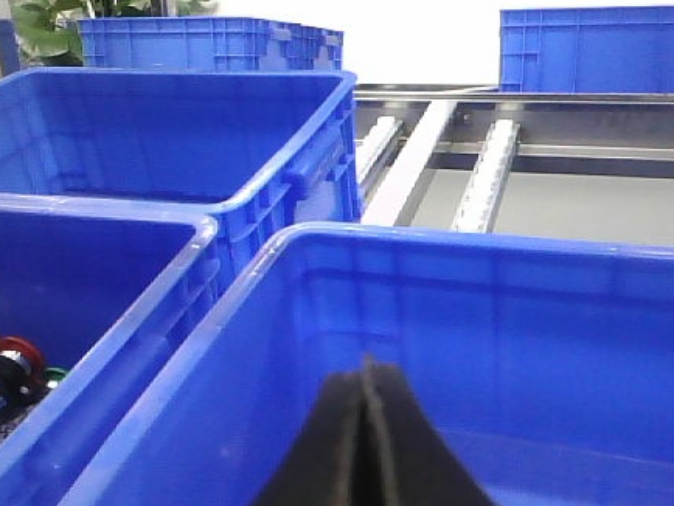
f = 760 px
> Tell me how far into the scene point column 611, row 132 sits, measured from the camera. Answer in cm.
Approx. 107.0 centimeters
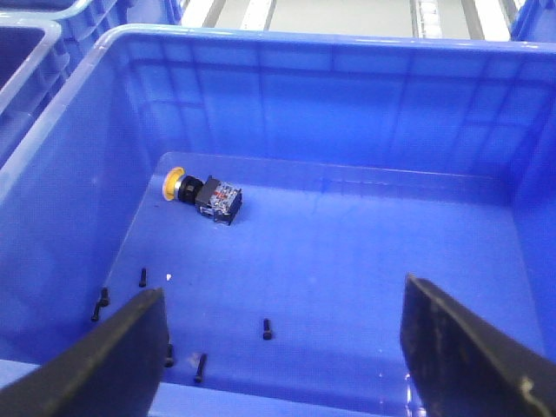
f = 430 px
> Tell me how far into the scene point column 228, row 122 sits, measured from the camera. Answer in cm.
Approx. 47.1 centimeters
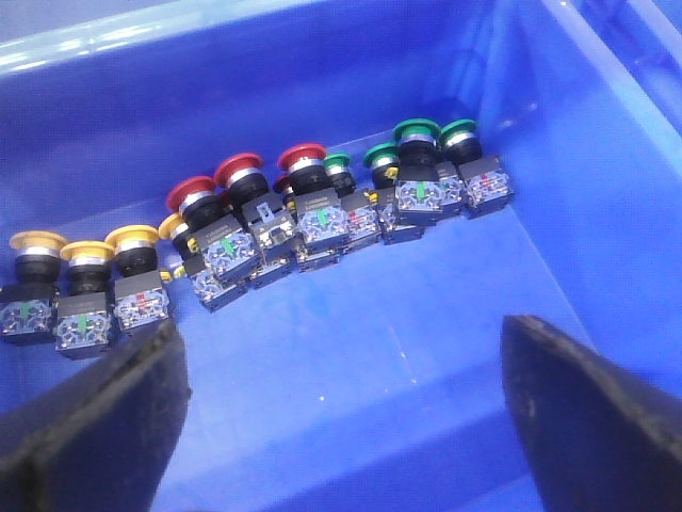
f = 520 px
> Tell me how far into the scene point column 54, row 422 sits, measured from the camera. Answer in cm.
Approx. 6.7 centimeters
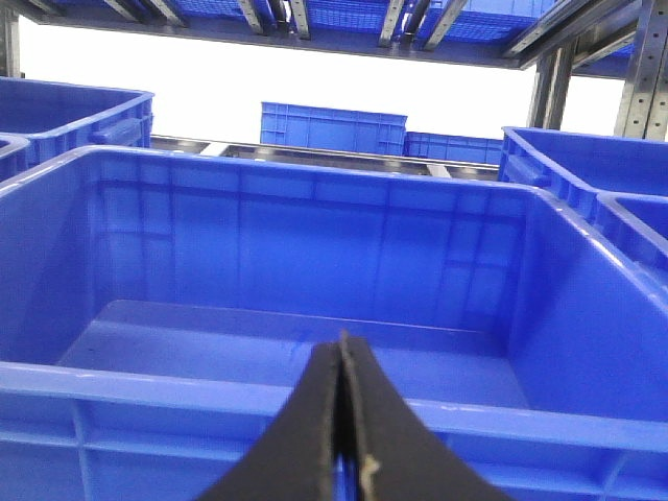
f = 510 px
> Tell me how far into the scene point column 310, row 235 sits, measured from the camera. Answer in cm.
Approx. 49.7 centimeters
